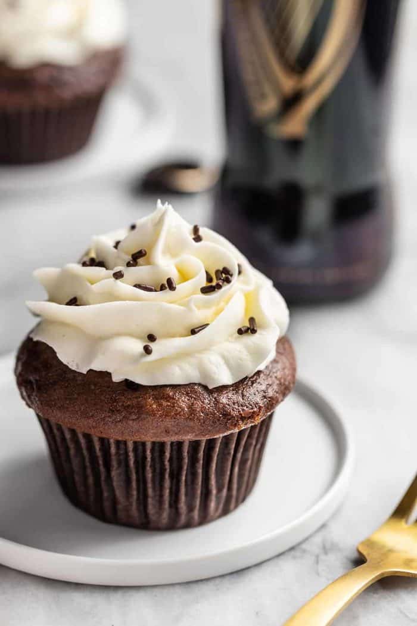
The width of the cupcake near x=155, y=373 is 0.076 m.
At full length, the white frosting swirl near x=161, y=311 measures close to 0.070 m.
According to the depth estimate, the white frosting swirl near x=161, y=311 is 0.385 m from the camera.
